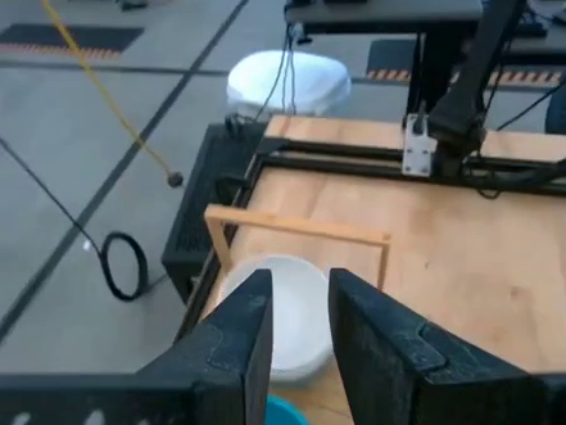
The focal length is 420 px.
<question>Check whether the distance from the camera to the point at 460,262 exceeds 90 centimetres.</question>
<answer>No</answer>
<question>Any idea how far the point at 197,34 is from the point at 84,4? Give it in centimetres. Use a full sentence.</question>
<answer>A straight line from the point at 197,34 to the point at 84,4 would be 137.9 centimetres long.</answer>
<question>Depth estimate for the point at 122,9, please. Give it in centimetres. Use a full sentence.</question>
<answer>From the viewpoint of this photo, the point at 122,9 is 366.5 centimetres away.</answer>
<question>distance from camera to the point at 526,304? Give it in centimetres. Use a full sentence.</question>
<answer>The estimated depth of the point at 526,304 from the camera is 62.5 centimetres.</answer>
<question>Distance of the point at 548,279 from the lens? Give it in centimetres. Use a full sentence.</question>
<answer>The point at 548,279 lies at roughly 65.0 centimetres from the camera.</answer>
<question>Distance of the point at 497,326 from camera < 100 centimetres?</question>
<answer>Yes</answer>
